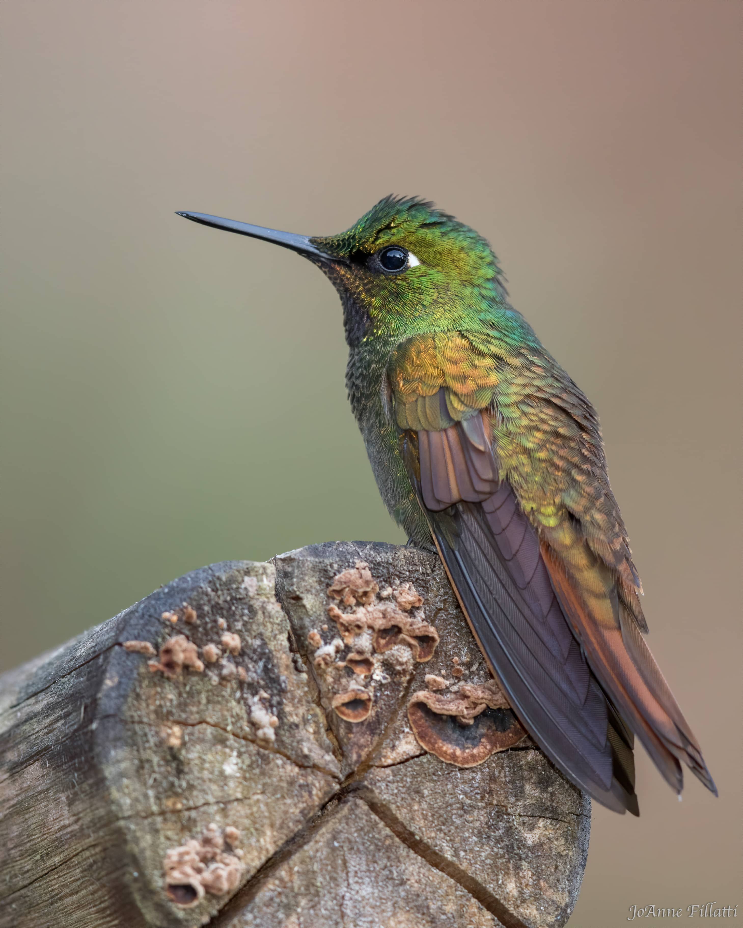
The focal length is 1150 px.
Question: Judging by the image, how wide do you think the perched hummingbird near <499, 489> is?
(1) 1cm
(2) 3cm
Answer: (2)

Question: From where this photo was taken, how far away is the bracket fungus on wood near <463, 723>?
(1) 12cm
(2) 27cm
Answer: (1)

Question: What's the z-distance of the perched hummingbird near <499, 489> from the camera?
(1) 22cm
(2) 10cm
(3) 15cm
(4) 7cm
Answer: (3)

